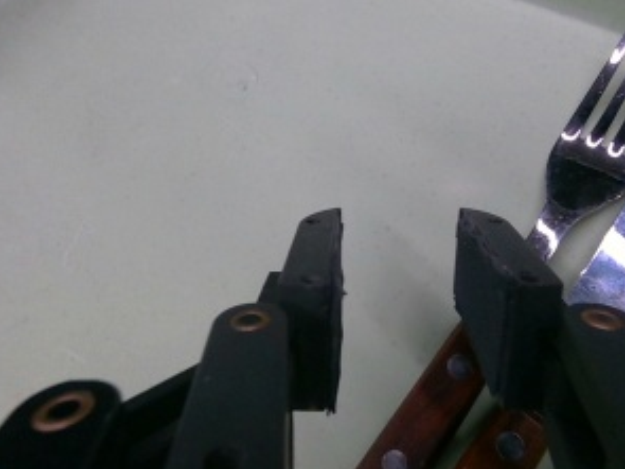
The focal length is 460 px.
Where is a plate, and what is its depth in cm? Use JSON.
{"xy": [157, 109], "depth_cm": 19.5}
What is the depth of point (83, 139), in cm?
20.1
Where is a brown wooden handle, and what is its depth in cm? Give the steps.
Location: (439, 402)
Edges: (407, 398), (454, 430)
Size in pixels = √((454 - 407)² + (430 - 398)²) = 57 px
True size ≈ 1.3 cm
Depth = focal length × true size / size in pixels = 460 × 1.3 / 57 = 10.5 cm
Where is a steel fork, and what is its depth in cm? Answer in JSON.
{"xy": [594, 170], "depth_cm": 12.9}
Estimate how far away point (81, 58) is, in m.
0.227
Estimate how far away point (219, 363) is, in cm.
6.0
